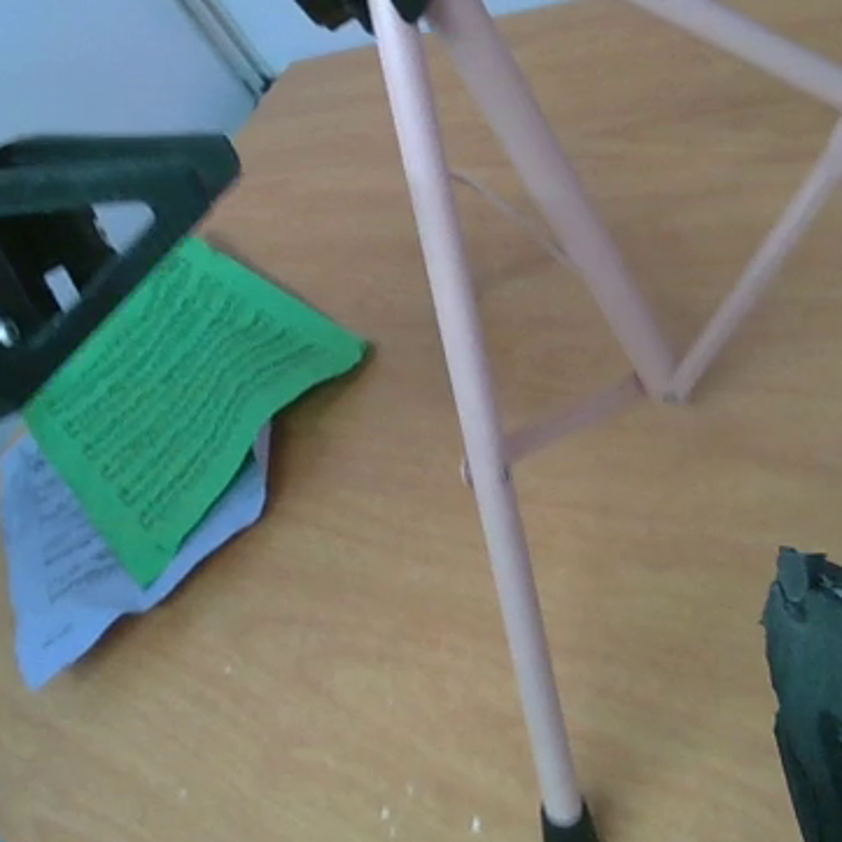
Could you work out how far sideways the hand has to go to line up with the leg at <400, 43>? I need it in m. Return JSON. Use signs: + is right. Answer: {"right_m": 0.008}
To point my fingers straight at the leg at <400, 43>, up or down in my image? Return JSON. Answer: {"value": "up"}
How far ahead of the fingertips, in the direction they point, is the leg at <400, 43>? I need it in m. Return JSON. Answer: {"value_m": 0.196}
